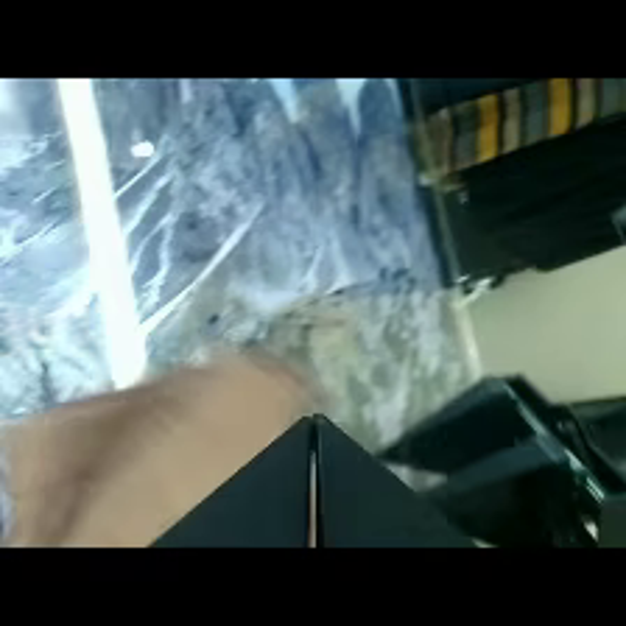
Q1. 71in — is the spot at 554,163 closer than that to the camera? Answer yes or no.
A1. yes

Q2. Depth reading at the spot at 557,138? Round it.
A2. 49in

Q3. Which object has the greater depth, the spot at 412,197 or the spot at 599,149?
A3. the spot at 599,149

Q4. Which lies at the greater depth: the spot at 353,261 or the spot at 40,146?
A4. the spot at 353,261

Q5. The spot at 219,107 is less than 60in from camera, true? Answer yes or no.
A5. yes

